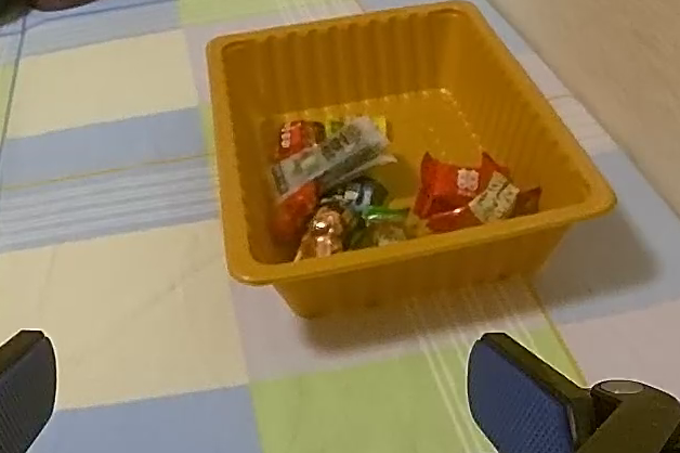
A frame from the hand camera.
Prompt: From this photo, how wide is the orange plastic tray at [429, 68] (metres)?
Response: 0.217 meters

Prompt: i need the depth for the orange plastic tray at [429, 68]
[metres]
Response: 0.638 meters

